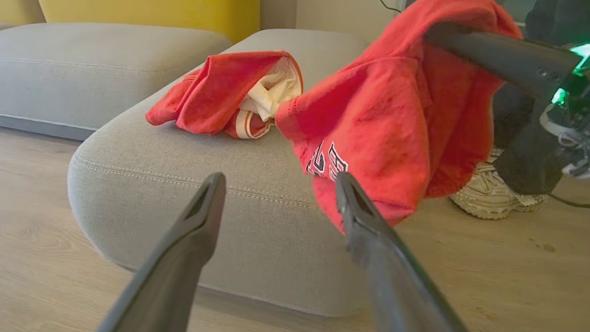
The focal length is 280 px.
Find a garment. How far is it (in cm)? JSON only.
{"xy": [226, 96], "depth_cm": 39.9}
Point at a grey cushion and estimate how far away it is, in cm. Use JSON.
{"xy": [140, 166], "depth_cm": 42.5}
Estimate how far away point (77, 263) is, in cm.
64.8
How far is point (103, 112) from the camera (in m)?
0.870
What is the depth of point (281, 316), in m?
0.565
